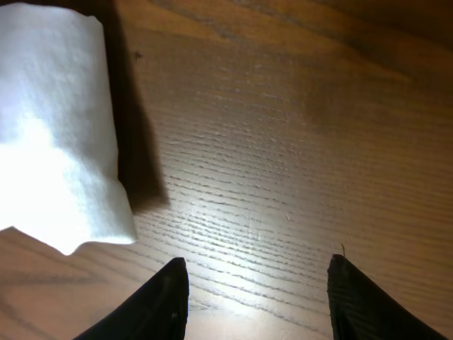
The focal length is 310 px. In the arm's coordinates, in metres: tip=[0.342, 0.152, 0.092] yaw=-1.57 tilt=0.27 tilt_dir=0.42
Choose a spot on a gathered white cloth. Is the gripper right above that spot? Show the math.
Gathered white cloth: at (39, 185)
Spot straight below the gripper: (274, 194)
Gap right in the picture ≈ -0.114 m
Gap up in the picture ≈ 0.015 m
Picture right, in the arm's axes = (cos(yaw), sin(yaw)) = (cos(-1.57), sin(-1.57)) = (0.001, -1.000)
Picture up, in the arm's axes = (-sin(yaw), cos(yaw)) = (1.000, 0.001)
Move = gap right × picture right + gap up × picture up = -0.114 × (0.001, -1.000) + 0.015 × (1.000, 0.001) = (0.015, 0.114) m
Target = tip + move = (0.342, 0.152) + (0.015, 0.114) = (0.357, 0.266) m
Distance to move = √(0.015² + 0.114²) = 0.115 m
Lined up (within 0.02 m)? 0.115 ≥ 0.02, so no
